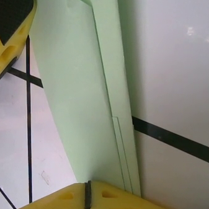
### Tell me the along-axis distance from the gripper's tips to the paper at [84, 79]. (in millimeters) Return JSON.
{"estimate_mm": 15}

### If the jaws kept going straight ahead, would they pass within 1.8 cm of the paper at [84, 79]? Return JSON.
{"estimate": false}

